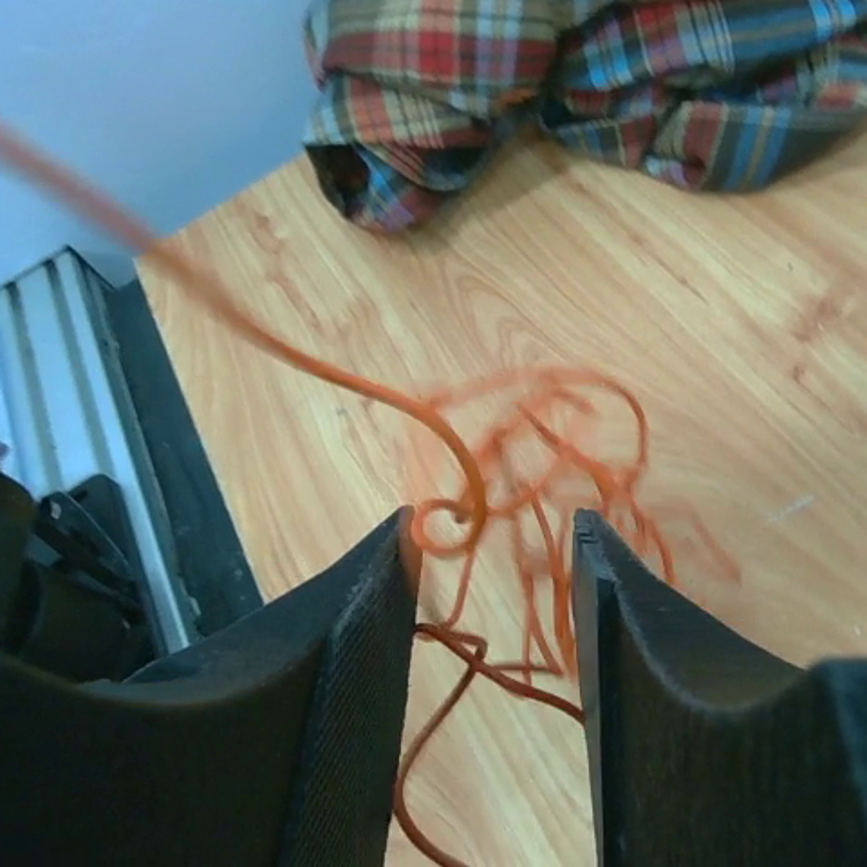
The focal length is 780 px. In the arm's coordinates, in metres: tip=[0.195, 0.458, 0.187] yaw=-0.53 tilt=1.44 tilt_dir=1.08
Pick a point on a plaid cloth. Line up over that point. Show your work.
Plaid cloth: at (703, 91)
Spot straight below the gripper: (624, 722)
Gap right in the image ≈ 0.065 m
Gap up in the image ≈ 0.295 m
Image right, in the arm's axes = (cos(yaw), sin(yaw)) = (cos(-0.53), sin(-0.53)) = (0.863, -0.506)
Image up, in the arm's axes = (-sin(yaw), cos(yaw)) = (0.506, 0.863)
Move = gap right · image right + gap up · image up = 0.065 · (0.863, -0.506) + 0.295 · (0.506, 0.863) = (0.205, 0.222) m
Target = tip + move = (0.195, 0.458) + (0.205, 0.222) = (0.400, 0.680) m
Distance to move = √(0.205² + 0.222²) = 0.302 m
Lined up before the move (within 0.02 m)? 0.302 ≥ 0.02, so no
